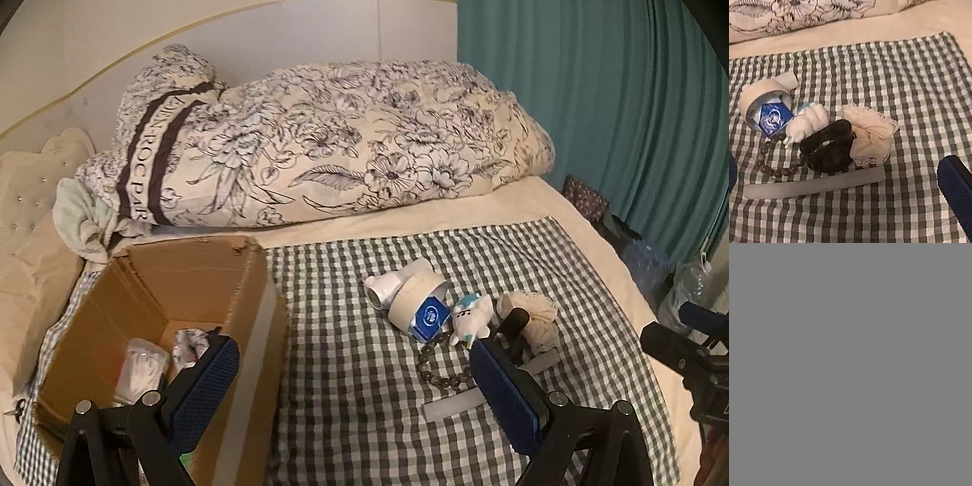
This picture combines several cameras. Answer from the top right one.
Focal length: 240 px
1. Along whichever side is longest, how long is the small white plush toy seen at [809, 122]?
6.5 centimeters
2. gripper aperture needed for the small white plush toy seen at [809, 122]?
3.6 centimeters
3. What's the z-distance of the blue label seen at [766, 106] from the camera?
36.1 centimeters
